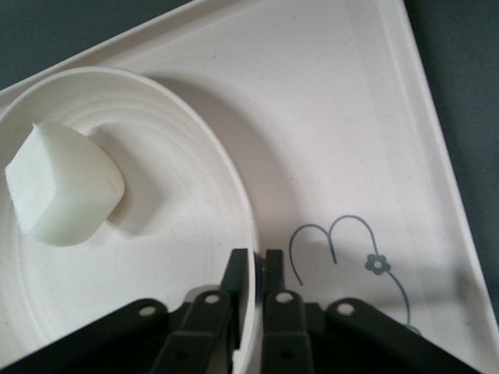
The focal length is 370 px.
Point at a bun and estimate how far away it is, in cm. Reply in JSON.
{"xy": [65, 187], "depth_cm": 16.6}
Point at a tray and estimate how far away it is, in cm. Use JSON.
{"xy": [347, 106], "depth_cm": 16.9}
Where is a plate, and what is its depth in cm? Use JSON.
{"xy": [175, 202], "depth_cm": 19.4}
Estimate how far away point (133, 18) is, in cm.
21.3
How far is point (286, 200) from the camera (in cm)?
17.8
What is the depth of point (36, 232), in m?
0.169
